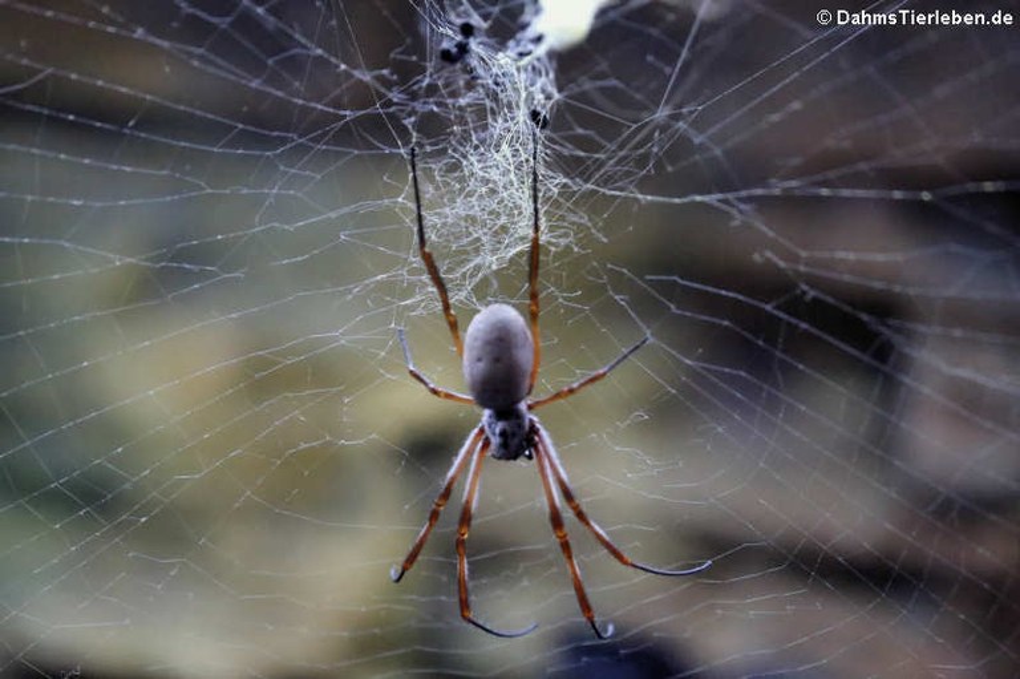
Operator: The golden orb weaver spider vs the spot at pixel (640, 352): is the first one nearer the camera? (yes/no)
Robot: yes
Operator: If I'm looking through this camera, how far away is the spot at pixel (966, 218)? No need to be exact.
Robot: ~21 cm
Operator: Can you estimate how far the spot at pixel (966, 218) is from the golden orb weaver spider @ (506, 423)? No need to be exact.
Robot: ~12 cm
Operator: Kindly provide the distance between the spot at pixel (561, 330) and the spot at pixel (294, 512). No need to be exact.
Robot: ~9 cm
